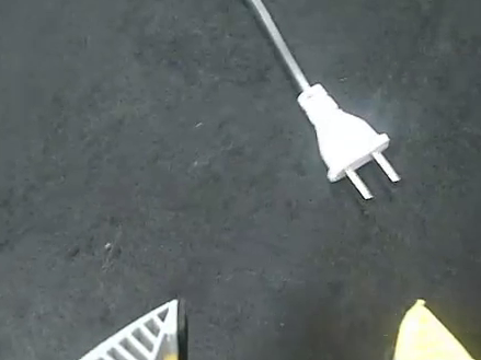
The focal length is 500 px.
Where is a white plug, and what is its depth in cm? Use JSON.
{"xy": [348, 143], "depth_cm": 19.3}
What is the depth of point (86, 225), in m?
0.20
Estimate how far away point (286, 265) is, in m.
0.20
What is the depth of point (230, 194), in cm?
20.2
